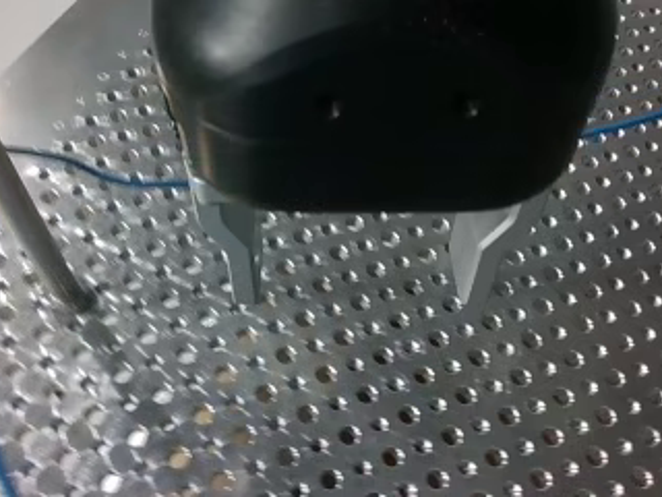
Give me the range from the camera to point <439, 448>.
About 269 mm.
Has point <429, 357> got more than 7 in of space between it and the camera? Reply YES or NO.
YES.
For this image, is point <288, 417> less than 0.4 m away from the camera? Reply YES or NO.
YES.
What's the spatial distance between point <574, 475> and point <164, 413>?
About 177 mm.
